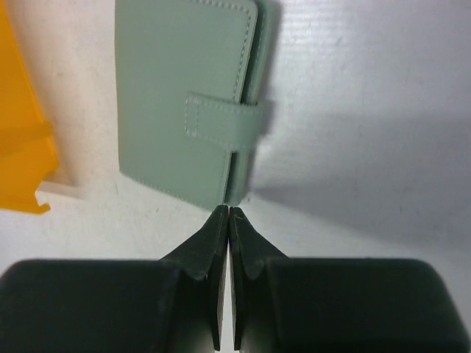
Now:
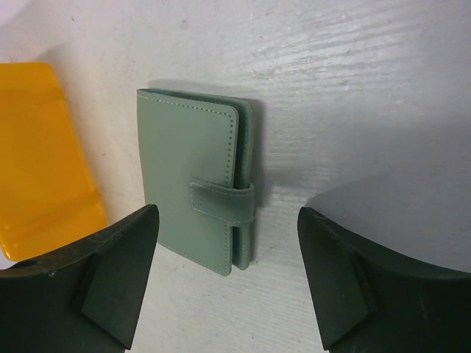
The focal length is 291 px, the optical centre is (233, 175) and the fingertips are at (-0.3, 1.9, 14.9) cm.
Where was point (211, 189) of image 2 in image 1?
[212, 106]
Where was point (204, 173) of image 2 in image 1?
[206, 87]
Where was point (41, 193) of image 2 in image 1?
out of view
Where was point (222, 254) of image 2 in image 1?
[215, 187]
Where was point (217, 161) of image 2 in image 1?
[224, 70]
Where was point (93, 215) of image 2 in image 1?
[43, 152]
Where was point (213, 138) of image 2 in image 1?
[221, 41]
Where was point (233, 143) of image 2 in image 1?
[247, 48]
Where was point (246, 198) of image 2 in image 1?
[254, 118]
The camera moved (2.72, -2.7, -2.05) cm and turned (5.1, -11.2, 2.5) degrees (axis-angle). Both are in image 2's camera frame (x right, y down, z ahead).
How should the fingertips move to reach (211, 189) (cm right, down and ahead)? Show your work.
Same point in image 1: (212, 106)
Lens distortion: small
Corrected for the turn = (212, 106) rotated by (-5.1, 11.2, -2.5) degrees = (267, 132)
Shift in y = 132 - 189 = -57 px
Pixels from centre = 132 - 175 = -43 px
Depth = (focal length * move down - pixels from centre * move ahead) / shift = (291 * (-2.7) - (-43) * (-2.05)) / (-57) = (-785.7 - 88.15) / (-57) = -873.85 / (-57) = 15.3 cm
Right of the camera = (x - centre x) * depth / focal length = (211 - 233) * 15.3 / 291 = -1.2 cm
Down from the camera = (y - centre y) * depth / focal length = (189 - 175) * 15.3 / 291 = 0.7 cm
Offset = (right, down, depth) - fingertips = (-1.2, 0.7, 15.3) - (-0.3, 1.9, 14.9) = (-0.9, -1.2, 0.4) cm
Would closing now pinch that exact spot? maybe
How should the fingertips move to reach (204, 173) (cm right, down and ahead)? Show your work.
Same point in image 1: (206, 87)
Lens distortion: small
Corrected for the turn = (206, 87) rotated by (-5.1, 11.2, -2.5) degrees = (260, 115)
Shift in y = 115 - 173 = -58 px
Pixels from centre = 115 - 175 = -60 px
Depth = (focal length * move down - pixels from centre * move ahead) / shift = (291 * (-2.7) - (-60) * (-2.05)) / (-58) = (-785.7 - 123) / (-58) = -908.7 / (-58) = 15.7 cm
Right of the camera = (x - centre x) * depth / focal length = (204 - 233) * 15.7 / 291 = -1.6 cm
Down from the camera = (y - centre y) * depth / focal length = (173 - 175) * 15.7 / 291 = -0.1 cm
Offset = (right, down, depth) - fingertips = (-1.6, -0.1, 15.7) - (-0.3, 1.9, 14.9) = (-1.3, -2.0, 0.8) cm
Would closing now pinch that exact spot? no
